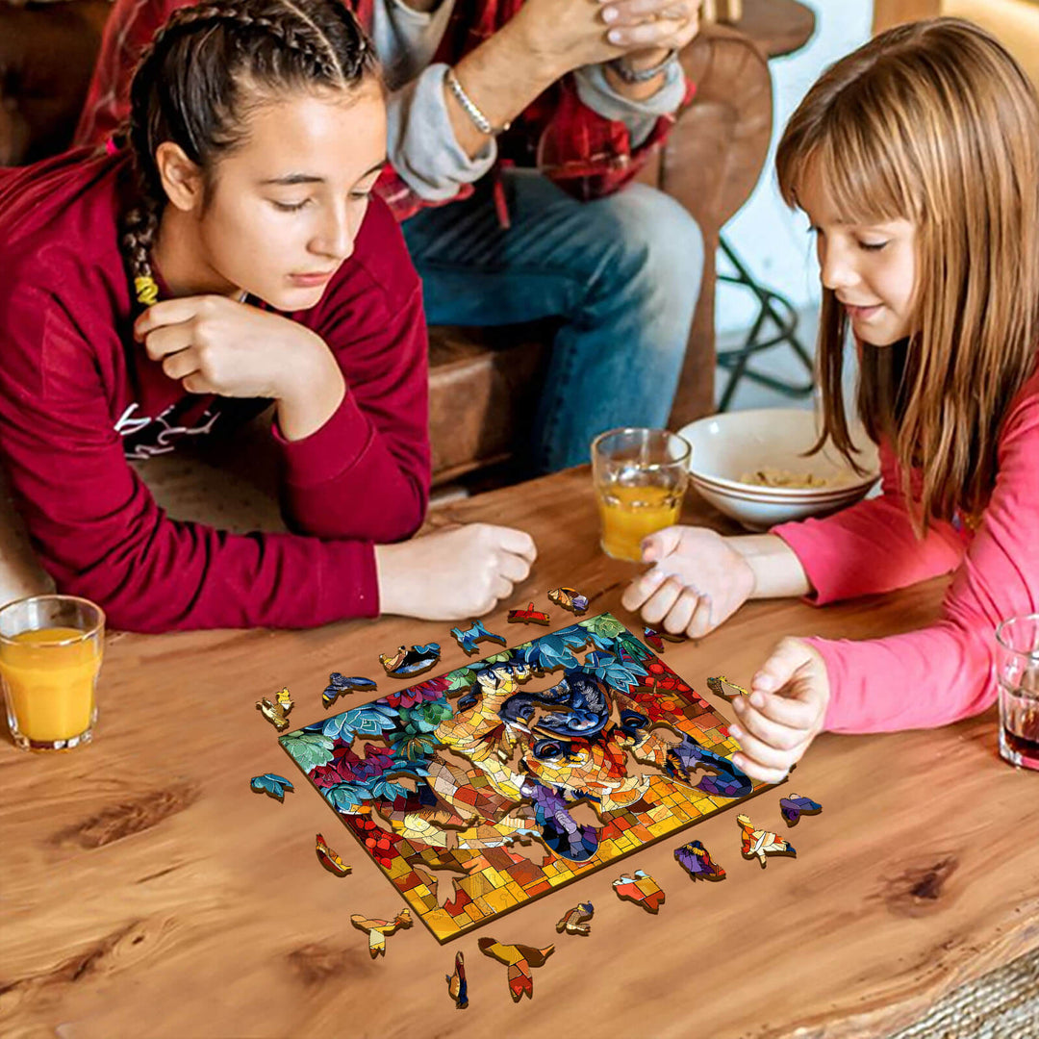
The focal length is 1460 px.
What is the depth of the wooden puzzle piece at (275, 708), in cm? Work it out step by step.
Edge pixels: (261, 698), (288, 726)
True span ≈ 3.2 cm
Span in pixels = √((288 - 261)² + (726 - 698)²) = 39 px
Distance from the camera = focal length × true span / span in pixels = 1460 × 3.2 / 39 = 119.8 cm
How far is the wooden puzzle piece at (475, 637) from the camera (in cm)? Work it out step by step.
Edge pixels: (450, 630), (506, 645)
True span ≈ 5.2 cm
Span in pixels = √((506 - 450)² + (645 - 630)²) = 58 px
Distance from the camera = focal length × true span / span in pixels = 1460 × 5.2 / 58 = 130.9 cm
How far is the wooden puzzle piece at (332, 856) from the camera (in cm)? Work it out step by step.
Edge pixels: (316, 836), (350, 873)
True span ≈ 3.6 cm
Span in pixels = √((350 - 316)² + (873 - 836)²) = 50 px
Distance from the camera = focal length × true span / span in pixels = 1460 × 3.6 / 50 = 105.1 cm
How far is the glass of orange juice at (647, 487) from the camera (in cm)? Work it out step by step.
Edge pixels: (637, 428), (637, 562)
True span ≈ 13.6 cm
Span in pixels = 562 - 428 = 134 px
Distance from the camera = focal length × true span / span in pixels = 1460 × 13.6 / 134 = 148.2 cm
